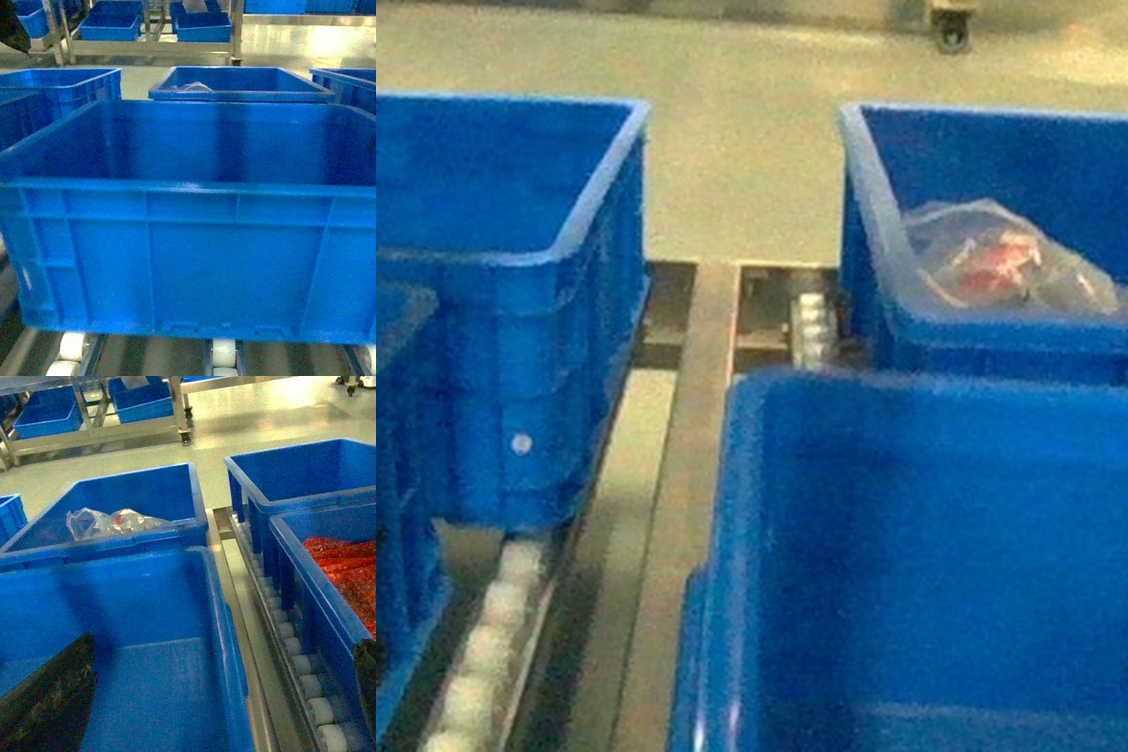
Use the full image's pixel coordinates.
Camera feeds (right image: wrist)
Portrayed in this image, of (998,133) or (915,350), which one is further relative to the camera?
(998,133)

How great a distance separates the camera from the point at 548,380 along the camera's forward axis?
0.592m

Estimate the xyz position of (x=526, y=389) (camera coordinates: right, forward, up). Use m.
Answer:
(-0.120, 0.593, -0.006)

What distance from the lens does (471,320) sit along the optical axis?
571 millimetres

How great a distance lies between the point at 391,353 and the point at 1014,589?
27.9cm

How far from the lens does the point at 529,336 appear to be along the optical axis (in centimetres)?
58.0

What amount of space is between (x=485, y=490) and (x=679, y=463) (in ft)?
0.389

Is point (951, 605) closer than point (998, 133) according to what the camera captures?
Yes

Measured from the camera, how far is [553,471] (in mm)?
615

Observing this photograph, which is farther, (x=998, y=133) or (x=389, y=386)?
(x=998, y=133)

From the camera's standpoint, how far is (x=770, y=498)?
0.449 meters

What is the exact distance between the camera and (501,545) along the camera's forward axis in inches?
25.54

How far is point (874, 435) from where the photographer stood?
43.9cm

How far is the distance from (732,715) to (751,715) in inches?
0.46

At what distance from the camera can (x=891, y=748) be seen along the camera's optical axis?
1.569 feet

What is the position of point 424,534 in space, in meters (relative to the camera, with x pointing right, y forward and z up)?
(-0.155, 0.528, -0.074)

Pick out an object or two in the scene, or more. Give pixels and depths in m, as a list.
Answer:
- box (1025, 677): 0.488 m
- plastic bag (1012, 260): 0.723 m

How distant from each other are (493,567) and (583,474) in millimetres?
75
